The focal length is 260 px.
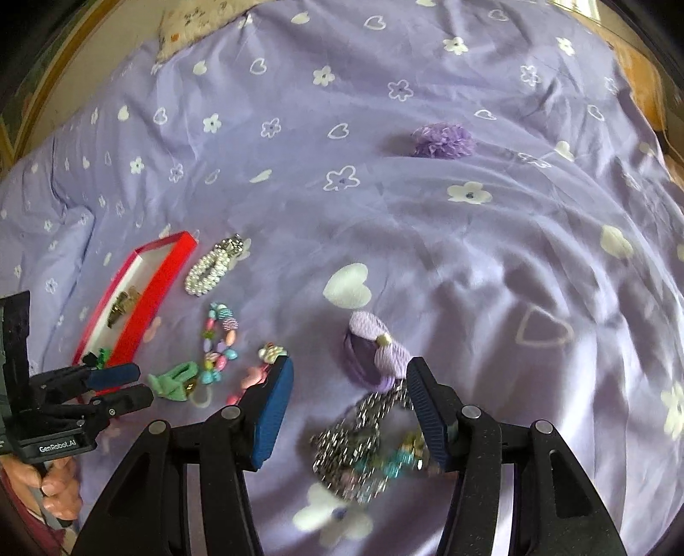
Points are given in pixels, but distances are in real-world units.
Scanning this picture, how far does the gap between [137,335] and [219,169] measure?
33.3cm

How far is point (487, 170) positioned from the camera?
0.235m

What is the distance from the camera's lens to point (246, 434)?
2.74 inches

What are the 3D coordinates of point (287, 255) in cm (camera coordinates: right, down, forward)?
(-5.5, -3.5, 23.7)

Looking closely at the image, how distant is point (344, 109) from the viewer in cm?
37.8

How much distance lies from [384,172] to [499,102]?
0.938 ft

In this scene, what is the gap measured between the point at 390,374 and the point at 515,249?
13.2cm

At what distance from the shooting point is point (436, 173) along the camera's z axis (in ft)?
0.817

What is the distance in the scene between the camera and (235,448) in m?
0.063

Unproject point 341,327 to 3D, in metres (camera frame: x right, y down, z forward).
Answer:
(-0.004, 0.023, 0.177)

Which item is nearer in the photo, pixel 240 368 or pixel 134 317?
pixel 240 368

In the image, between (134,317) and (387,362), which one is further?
(134,317)

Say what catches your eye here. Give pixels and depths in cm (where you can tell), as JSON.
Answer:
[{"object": "purple bow tie", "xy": [376, 351]}, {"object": "box", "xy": [141, 300], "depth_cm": 24.7}, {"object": "purple flower scrunchie", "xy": [445, 140], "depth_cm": 25.0}, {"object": "silver sequin scrunchie", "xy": [364, 445], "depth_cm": 12.4}]

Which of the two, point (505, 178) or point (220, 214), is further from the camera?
point (220, 214)

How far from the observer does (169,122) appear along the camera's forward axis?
0.382 meters

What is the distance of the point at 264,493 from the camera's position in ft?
0.378

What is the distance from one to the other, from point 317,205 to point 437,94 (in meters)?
0.309

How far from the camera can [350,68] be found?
335 millimetres
